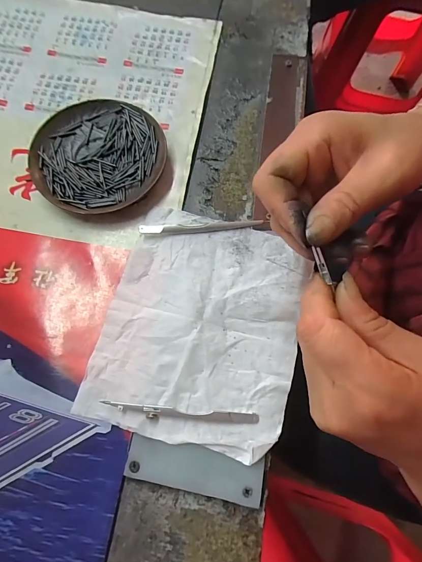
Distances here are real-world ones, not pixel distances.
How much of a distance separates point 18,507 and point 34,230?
0.208 meters

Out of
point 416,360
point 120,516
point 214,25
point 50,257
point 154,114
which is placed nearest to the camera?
point 416,360

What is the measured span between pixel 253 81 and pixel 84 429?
1.171 feet

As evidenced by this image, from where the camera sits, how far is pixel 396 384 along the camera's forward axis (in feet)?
0.457

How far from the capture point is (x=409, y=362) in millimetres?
159

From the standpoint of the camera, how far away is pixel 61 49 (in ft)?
1.127

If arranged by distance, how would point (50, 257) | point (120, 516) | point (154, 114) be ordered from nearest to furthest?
point (120, 516) → point (50, 257) → point (154, 114)

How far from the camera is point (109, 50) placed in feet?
1.134

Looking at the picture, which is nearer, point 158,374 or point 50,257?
point 158,374

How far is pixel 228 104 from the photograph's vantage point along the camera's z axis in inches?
12.72

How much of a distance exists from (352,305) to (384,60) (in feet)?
4.709

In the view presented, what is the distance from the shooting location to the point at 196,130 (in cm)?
30.8

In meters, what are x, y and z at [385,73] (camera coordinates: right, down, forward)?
(0.675, -0.803, 1.245)

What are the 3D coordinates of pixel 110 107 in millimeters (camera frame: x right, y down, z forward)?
(-94, -163, 303)

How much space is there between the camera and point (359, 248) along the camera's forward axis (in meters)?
0.184

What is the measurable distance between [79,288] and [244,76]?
0.271 meters

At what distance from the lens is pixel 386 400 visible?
0.450 feet

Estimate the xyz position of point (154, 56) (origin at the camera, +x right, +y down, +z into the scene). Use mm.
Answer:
(-60, -237, 340)

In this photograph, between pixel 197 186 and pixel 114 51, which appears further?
pixel 114 51

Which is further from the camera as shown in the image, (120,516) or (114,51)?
(114,51)

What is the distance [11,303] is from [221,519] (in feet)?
0.736

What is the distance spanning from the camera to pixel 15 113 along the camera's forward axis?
0.316m

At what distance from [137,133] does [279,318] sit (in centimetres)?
20.9
